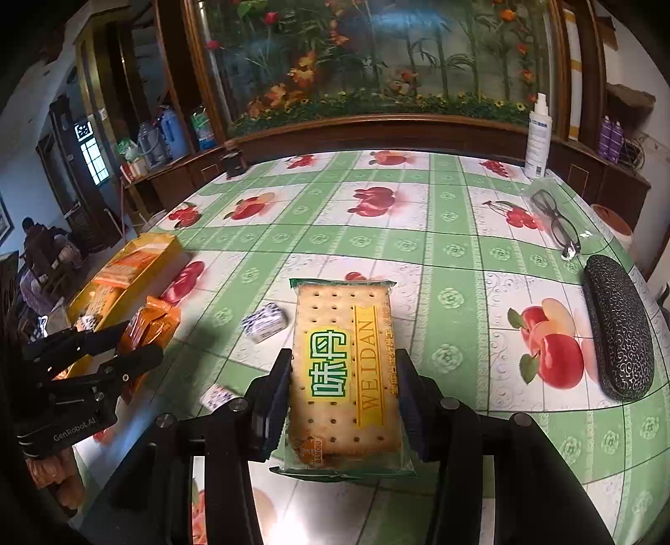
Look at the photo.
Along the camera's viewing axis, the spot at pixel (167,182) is one hundred twenty-seven centimetres out.
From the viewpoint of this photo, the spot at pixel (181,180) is one hundred twenty-four centimetres away.
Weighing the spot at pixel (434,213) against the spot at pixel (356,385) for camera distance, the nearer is the spot at pixel (356,385).
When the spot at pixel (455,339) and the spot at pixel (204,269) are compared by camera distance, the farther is the spot at pixel (204,269).
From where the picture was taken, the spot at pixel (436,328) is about nineteen centimetres away.
